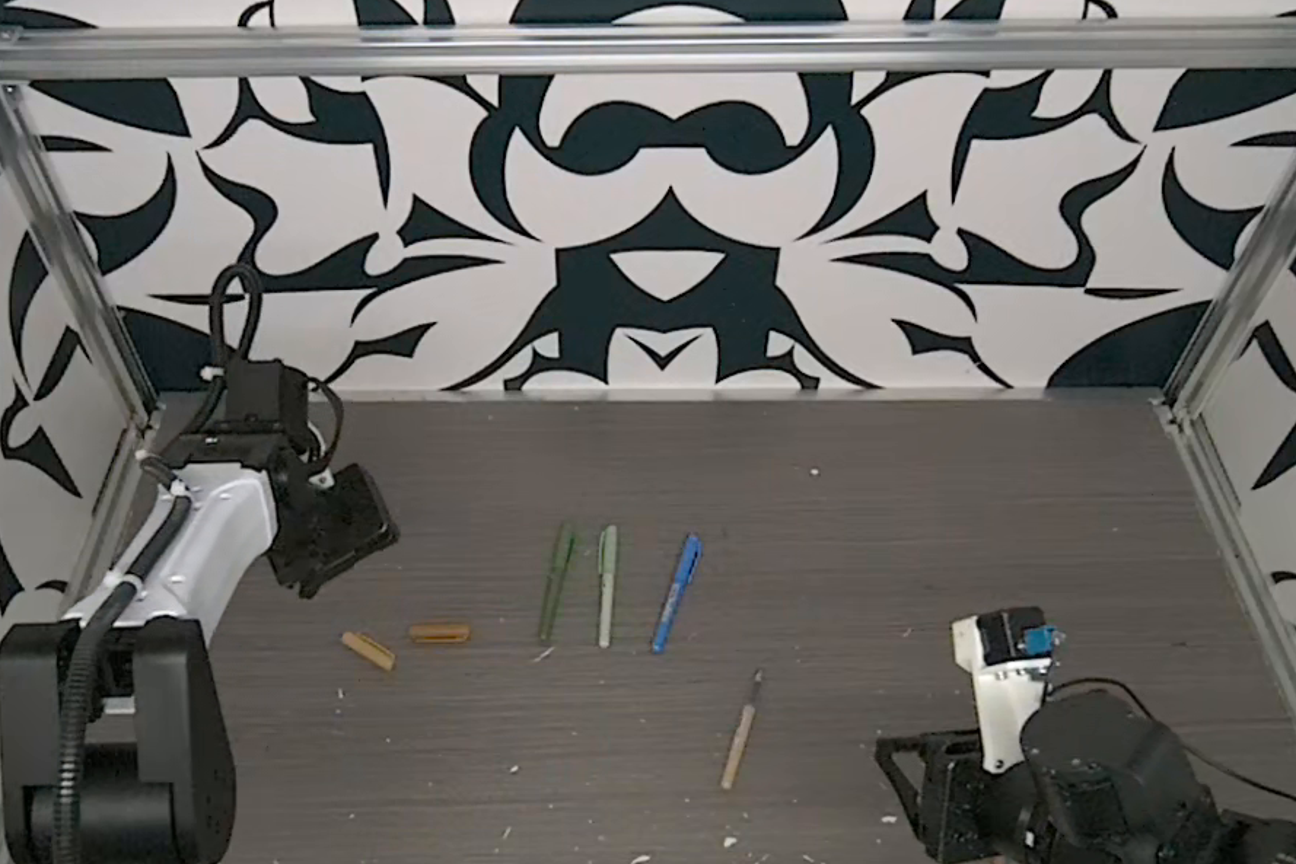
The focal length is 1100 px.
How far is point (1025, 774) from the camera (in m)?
0.622
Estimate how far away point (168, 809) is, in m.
0.528
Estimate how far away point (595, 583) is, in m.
1.076
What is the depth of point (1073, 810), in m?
0.538
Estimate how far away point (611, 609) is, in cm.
105.4
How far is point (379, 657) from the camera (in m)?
1.026
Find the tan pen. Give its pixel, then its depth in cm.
(745, 720), 97.8 cm
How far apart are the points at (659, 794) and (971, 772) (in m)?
0.367
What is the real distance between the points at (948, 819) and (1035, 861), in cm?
5.1
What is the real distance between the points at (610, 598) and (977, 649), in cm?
46.9
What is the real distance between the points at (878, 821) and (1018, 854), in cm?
32.8
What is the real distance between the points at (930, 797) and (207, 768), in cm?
40.3
